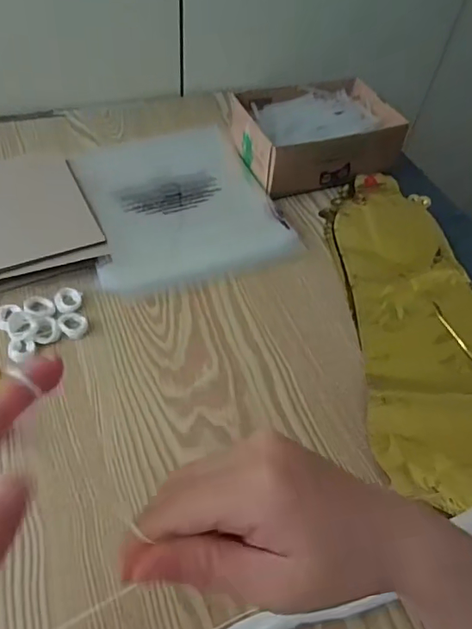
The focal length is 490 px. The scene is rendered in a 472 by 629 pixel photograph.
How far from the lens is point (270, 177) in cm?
56.5

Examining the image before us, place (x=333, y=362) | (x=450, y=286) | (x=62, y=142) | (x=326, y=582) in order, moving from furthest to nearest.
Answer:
1. (x=62, y=142)
2. (x=450, y=286)
3. (x=333, y=362)
4. (x=326, y=582)

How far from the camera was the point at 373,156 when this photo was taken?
1.985 ft

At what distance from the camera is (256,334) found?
0.466 metres

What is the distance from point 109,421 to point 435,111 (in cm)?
87.9

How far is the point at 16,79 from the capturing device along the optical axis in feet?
2.230

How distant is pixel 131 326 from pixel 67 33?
0.480 m

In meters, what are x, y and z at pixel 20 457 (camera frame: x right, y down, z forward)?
(-0.164, 0.108, 0.375)

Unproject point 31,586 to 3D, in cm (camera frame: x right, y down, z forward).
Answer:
(-13.4, 17.8, 32.3)

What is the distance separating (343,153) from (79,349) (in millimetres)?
371

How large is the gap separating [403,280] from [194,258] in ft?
0.719

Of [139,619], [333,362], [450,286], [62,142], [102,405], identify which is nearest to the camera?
[139,619]

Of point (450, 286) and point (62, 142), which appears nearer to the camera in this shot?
point (450, 286)

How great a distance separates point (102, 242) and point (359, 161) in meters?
0.322

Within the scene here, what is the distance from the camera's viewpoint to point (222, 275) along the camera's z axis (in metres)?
0.510

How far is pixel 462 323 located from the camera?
19.16 inches

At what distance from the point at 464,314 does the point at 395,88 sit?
2.023 feet

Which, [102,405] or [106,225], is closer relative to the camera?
[102,405]

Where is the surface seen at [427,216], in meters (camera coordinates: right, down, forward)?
(0.224, -0.114, 0.578)

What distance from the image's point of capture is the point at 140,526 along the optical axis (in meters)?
0.180

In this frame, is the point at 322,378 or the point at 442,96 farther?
the point at 442,96

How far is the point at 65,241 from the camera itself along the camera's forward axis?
0.506 metres

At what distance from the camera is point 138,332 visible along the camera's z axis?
0.458 metres
